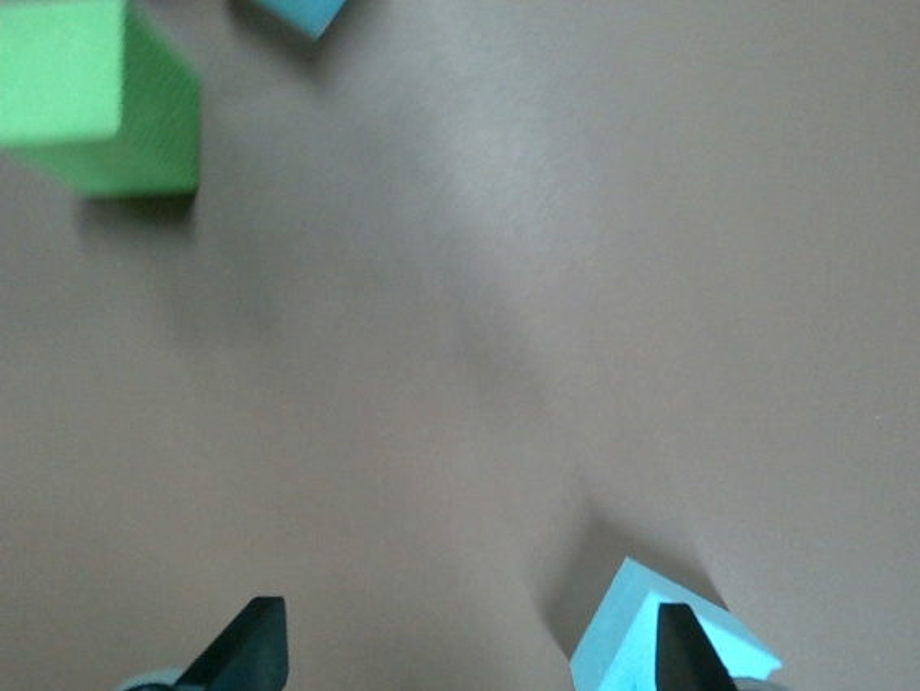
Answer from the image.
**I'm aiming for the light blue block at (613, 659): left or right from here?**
Right!

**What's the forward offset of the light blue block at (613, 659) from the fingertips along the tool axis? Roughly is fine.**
8 centimeters or so.

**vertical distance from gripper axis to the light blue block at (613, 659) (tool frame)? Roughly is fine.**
Just 5 centimeters down.

